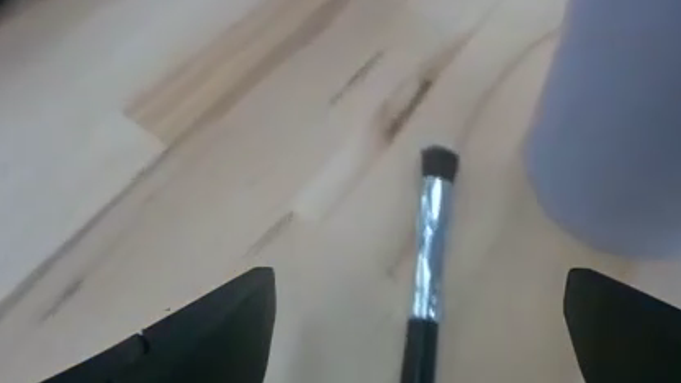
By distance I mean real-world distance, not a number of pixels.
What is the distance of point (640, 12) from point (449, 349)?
86 millimetres

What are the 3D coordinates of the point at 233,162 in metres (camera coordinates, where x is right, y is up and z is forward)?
(-0.032, 0.009, 0.161)

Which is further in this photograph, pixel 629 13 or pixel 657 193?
pixel 657 193

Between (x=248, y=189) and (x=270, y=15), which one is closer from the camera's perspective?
(x=248, y=189)

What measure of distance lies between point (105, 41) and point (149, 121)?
0.135ft

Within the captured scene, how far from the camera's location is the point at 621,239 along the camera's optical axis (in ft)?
0.43

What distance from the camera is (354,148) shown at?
0.16m

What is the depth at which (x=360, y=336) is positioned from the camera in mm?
133

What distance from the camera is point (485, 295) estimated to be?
0.14 m

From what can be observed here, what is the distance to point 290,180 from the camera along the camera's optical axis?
0.514 feet

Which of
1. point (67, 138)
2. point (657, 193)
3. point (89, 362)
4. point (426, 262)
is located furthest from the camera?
point (67, 138)

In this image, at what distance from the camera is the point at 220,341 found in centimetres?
7.7

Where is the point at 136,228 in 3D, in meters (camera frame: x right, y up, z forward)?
(-0.057, -0.010, 0.153)

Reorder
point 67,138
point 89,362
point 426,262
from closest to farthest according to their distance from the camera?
point 89,362
point 426,262
point 67,138

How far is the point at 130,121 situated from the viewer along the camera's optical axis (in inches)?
6.75

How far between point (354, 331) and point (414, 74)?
8.5cm

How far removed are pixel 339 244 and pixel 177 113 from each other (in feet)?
0.23

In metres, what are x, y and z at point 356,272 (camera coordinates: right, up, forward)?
(0.004, -0.022, 0.141)

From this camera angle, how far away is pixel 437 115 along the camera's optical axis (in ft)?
0.54

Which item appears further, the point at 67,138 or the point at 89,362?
the point at 67,138

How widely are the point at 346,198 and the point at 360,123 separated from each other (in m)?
0.03

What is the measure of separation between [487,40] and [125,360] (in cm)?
15.2

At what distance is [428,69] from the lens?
0.17 metres
